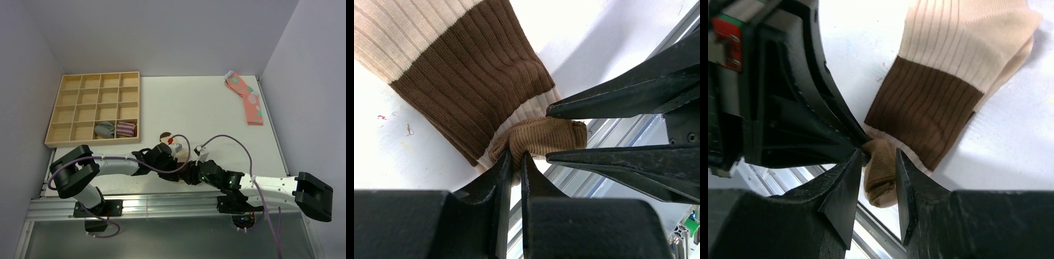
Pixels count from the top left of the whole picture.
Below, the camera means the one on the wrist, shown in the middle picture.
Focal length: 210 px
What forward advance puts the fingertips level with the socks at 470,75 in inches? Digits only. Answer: 0.8
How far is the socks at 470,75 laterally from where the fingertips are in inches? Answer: left: 1.0
